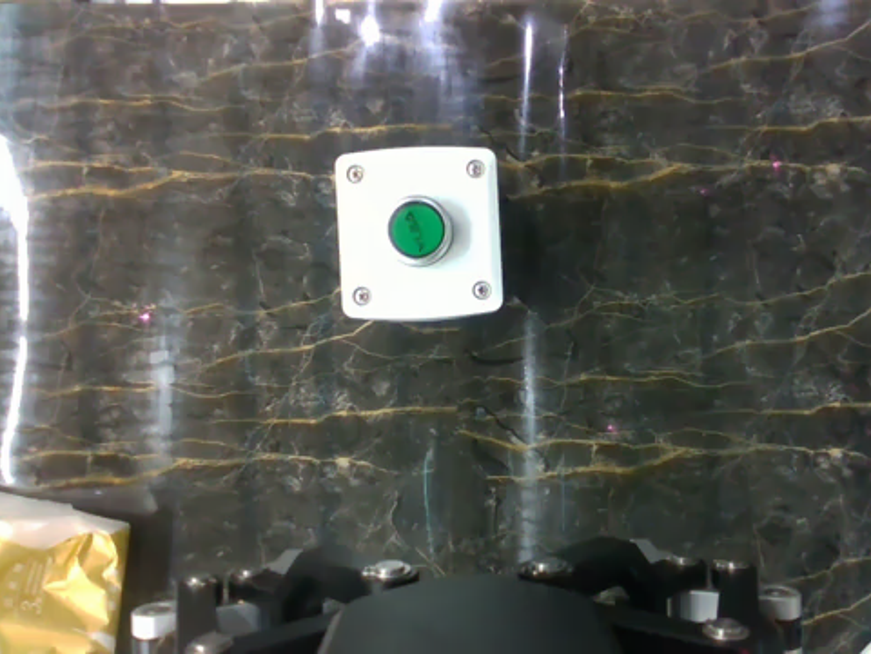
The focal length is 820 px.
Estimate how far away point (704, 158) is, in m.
0.423
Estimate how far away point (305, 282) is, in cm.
42.0
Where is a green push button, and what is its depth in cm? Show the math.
Pixel: (418, 224)
Edge pixels: (419, 200), (419, 264)
Apparent size = 264 - 200 = 64 px
Physical size ≈ 2.6 cm
Distance from the camera = focal length × physical size / apparent size = 820 × 2.6 / 64 = 33.3 cm
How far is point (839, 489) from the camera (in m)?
0.424
